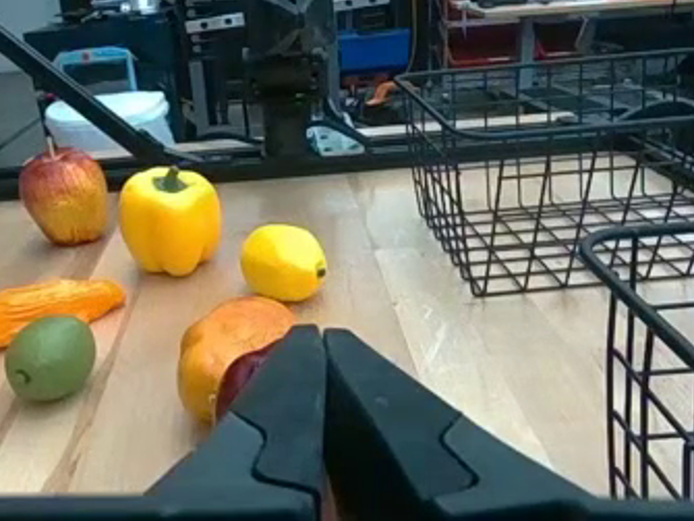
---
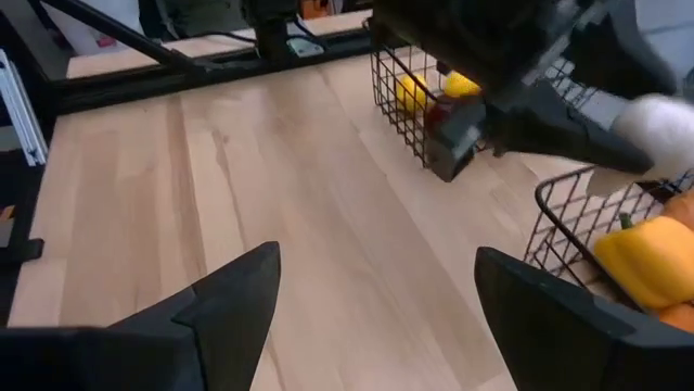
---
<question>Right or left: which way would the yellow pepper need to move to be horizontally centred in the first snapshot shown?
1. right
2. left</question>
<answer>1. right</answer>
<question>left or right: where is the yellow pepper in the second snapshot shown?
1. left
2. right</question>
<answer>2. right</answer>
